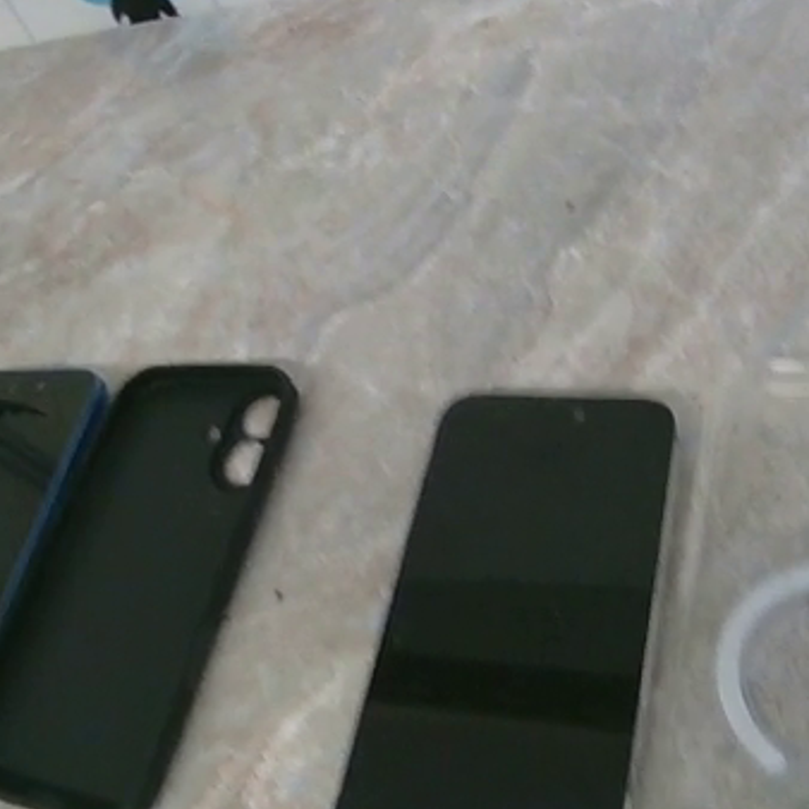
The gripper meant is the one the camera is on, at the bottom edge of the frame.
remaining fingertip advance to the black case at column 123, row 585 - 172 millimeters
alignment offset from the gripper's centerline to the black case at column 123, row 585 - left: 85 millimeters / down: 97 millimeters
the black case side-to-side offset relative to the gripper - left: 85 millimeters
